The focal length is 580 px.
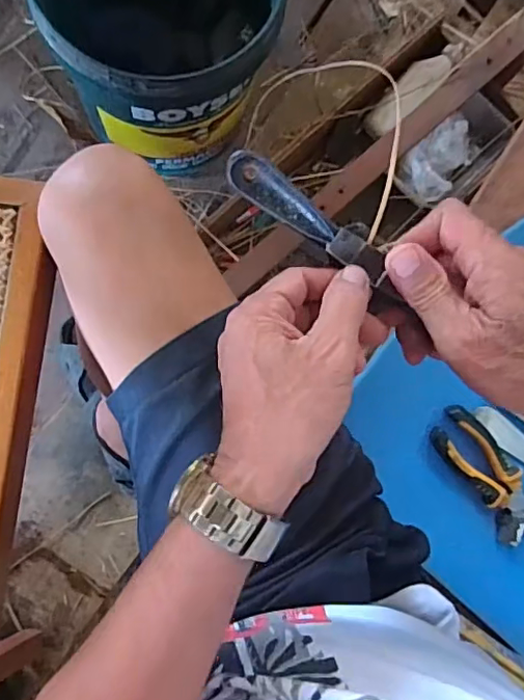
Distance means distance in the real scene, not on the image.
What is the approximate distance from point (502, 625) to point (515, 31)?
26.86 inches

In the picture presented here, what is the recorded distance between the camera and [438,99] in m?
0.722

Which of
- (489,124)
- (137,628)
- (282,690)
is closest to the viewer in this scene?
(137,628)

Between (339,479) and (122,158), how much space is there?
0.289 metres

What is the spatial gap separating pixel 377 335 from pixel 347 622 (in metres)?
0.190

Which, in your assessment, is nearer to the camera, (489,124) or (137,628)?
(137,628)

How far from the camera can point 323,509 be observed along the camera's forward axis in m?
0.436

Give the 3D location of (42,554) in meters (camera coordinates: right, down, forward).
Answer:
(-0.331, 0.306, 0.851)

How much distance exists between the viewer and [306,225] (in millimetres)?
331

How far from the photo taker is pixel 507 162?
0.629 metres

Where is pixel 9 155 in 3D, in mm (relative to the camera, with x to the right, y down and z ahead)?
(-407, -313, 906)

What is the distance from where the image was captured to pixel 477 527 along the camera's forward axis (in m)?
0.627

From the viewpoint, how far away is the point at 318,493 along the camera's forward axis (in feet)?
1.448

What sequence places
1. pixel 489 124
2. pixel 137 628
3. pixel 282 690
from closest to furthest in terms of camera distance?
pixel 137 628
pixel 282 690
pixel 489 124

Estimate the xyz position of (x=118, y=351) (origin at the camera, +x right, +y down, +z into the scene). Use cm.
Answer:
(-10.8, 0.1, 42.9)

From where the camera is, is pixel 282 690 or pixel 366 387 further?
pixel 366 387

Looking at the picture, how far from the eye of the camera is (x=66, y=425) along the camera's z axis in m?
0.878

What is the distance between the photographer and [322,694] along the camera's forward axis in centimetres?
29.7

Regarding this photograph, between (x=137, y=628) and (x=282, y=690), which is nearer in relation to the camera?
(x=137, y=628)

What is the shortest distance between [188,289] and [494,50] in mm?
551

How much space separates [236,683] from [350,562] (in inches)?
4.89

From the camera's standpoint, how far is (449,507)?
24.51 inches

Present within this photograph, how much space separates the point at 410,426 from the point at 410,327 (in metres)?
0.268
